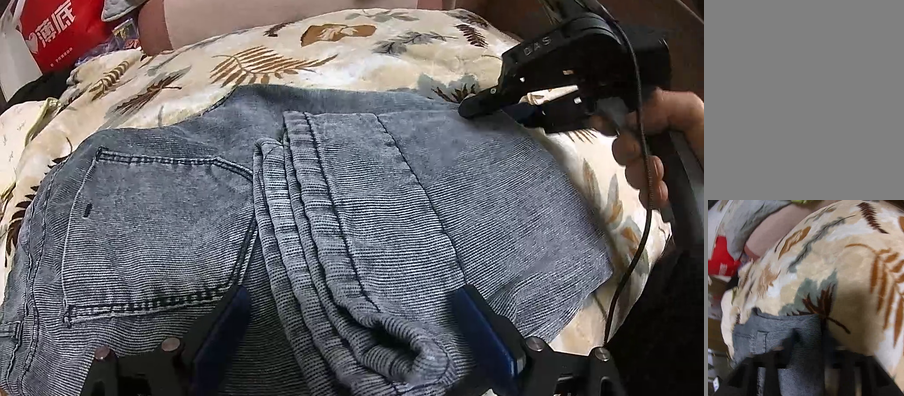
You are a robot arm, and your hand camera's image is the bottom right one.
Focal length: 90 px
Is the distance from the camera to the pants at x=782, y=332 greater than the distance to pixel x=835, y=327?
Yep.
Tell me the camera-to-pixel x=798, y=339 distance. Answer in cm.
11.1
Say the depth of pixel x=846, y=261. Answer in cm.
10.5
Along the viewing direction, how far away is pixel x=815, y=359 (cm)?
9.0
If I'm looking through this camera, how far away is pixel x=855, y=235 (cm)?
10.1
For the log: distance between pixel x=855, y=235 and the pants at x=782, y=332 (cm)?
18.9
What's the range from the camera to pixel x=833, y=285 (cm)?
12.3
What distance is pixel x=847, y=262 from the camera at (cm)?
10.3
